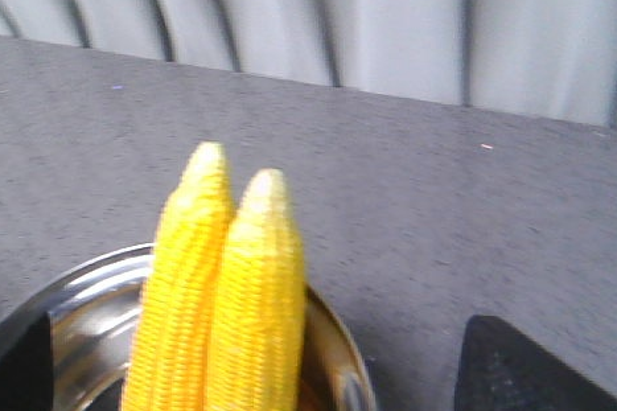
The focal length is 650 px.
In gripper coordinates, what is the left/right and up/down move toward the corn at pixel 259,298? right 0.1 centimeters, then down 8.2 centimeters
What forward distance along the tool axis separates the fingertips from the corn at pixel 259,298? 16.8 centimeters
